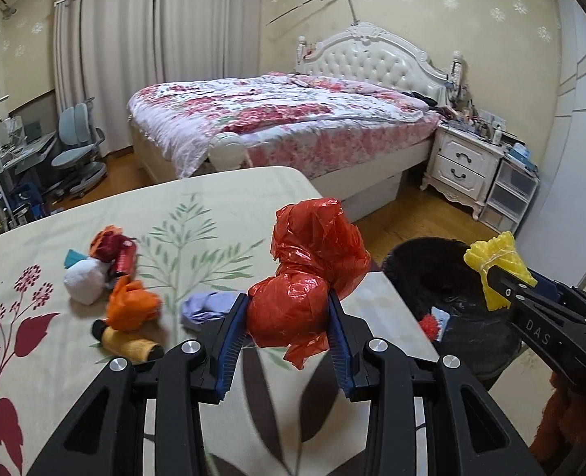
Not the pixel distance, the real one: how far is the red can located at (124, 257) from the white ball located at (85, 281)? [millimeters]
54 millimetres.

Not the pixel distance, the real one: how far is the floral tablecloth located at (201, 216) from the bin located at (438, 273)? [millimeters]
438 millimetres.

Not the pixel distance, the real one: how far is the crumpled red plastic bag located at (307, 285) from the yellow roll located at (497, 248)? [millimeters]
185 millimetres.

Not the pixel distance, the real one: how far is the yellow-wrapped bottle located at (128, 341) from the purple wad located at (207, 308)? [millimeters]
72 millimetres.

Not the pixel distance, the real one: how far is the orange bag located at (132, 302) from the spot at (268, 419)? [millimeters]
128 millimetres.

Not the pixel distance, the real one: how far is the spot at (387, 225) from the spot at (255, 445)? [millimeters]
1447 millimetres.

